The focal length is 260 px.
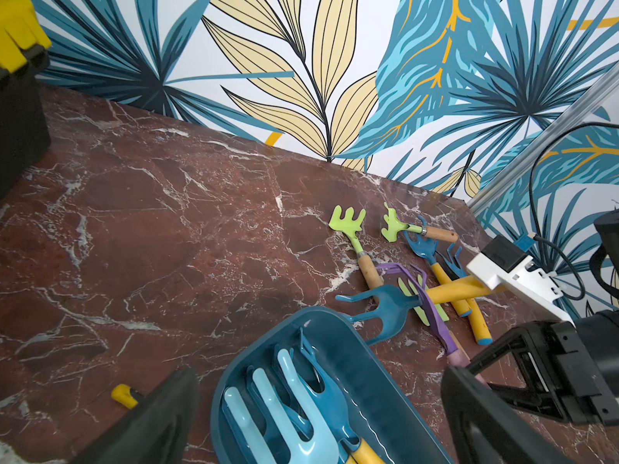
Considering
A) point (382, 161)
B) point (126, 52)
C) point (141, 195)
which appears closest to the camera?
point (141, 195)

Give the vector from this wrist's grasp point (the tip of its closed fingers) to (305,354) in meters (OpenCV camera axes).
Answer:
(-0.008, 0.079, 0.198)

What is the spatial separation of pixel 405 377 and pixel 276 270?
9.01 inches

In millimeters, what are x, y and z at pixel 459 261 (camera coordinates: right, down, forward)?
(352, 64, 596)

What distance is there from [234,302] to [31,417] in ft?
0.580

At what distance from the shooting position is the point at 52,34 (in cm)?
37.9

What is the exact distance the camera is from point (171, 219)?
1.177 feet

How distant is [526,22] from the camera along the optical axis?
0.475 metres

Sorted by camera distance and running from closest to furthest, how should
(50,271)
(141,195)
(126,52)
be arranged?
1. (50,271)
2. (141,195)
3. (126,52)

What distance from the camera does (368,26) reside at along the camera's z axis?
437 mm

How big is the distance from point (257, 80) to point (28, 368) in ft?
1.495

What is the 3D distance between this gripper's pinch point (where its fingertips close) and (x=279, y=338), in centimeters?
18.9

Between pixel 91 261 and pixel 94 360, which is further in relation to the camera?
pixel 91 261

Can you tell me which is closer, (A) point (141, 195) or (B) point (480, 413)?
(B) point (480, 413)

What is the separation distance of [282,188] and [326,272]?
0.579 feet

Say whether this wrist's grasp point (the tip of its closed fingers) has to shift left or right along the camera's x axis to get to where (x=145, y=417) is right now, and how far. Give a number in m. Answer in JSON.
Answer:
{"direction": "left", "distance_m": 0.048}

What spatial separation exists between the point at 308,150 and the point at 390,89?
8.02 inches

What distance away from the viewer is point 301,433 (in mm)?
239

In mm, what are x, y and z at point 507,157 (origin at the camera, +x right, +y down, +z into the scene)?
(565, -200, 721)

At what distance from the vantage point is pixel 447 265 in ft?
1.816

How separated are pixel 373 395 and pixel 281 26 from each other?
0.510m

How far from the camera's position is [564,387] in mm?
196

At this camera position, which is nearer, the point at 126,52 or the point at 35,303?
the point at 35,303

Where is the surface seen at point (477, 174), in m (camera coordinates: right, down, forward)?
(0.500, -0.160, 0.753)

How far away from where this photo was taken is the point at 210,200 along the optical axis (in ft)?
1.335

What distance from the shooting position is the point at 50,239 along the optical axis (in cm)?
28.7

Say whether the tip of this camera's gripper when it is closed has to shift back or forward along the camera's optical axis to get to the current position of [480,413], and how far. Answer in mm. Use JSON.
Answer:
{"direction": "back", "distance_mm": 23}
